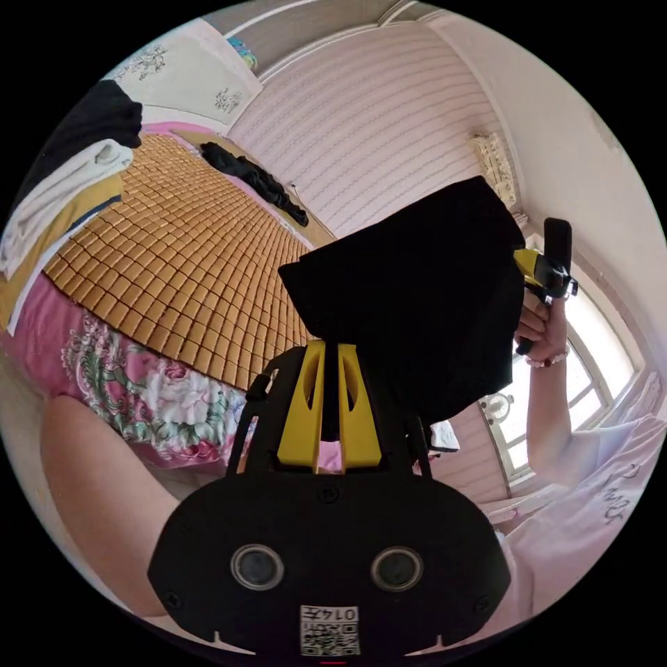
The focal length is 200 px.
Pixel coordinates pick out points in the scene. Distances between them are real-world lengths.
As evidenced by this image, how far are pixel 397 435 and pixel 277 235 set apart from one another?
90.2 cm

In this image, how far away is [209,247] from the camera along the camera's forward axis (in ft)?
1.258

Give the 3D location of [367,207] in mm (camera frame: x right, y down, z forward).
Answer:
(334, -1440, 1823)

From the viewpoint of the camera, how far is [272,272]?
57.1 cm

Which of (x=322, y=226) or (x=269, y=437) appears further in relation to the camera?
(x=322, y=226)

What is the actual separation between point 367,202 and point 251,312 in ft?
6.704

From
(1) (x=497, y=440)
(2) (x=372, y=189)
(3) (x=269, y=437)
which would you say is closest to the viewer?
(3) (x=269, y=437)

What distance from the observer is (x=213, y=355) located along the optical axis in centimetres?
28.1

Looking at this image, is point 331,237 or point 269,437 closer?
point 269,437

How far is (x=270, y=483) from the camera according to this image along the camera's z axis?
0.047m

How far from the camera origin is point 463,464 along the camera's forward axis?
4.419 feet

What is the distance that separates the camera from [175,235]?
11.75 inches

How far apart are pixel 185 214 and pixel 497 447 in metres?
2.397

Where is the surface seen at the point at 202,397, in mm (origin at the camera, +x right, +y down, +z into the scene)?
(-194, 82, 237)

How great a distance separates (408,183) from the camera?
1.607 metres

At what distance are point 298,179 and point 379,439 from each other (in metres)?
2.212

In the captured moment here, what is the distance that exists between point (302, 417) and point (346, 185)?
2234 mm

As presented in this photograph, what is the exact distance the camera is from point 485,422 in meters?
1.405

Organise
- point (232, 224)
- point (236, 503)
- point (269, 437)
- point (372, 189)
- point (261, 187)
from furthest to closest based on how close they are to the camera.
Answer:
point (372, 189), point (261, 187), point (232, 224), point (269, 437), point (236, 503)

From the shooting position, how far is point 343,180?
1.578m

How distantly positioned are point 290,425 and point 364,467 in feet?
0.104

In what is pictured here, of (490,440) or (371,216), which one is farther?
(371,216)

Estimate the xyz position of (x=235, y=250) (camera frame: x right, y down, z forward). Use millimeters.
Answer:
(-277, -245, 460)
